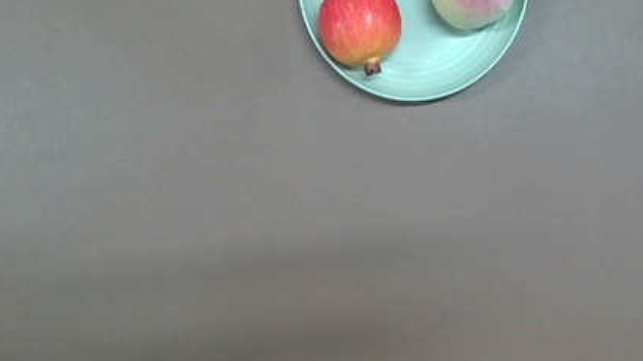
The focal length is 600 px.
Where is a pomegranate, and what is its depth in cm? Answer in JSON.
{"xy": [358, 11], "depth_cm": 54.3}
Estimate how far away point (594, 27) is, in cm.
59.7
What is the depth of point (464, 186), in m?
0.634
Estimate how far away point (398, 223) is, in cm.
64.5
